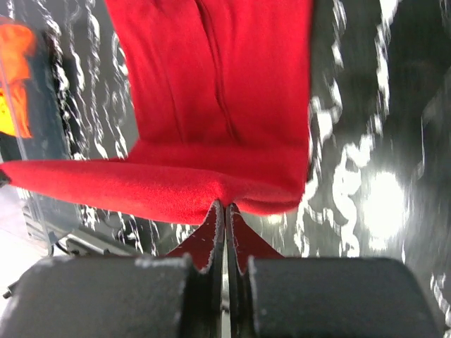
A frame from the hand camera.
> Please estimate how far the red cloth at 218,67 lies ahead of the gripper tips along its pointing axis.
(A) 0.197 meters
(B) 0.553 meters
(C) 0.330 meters
(D) 0.928 meters
(A) 0.197 meters
> For alignment with the red cloth at 218,67, what lateral step should the arm take?
0.008 meters left
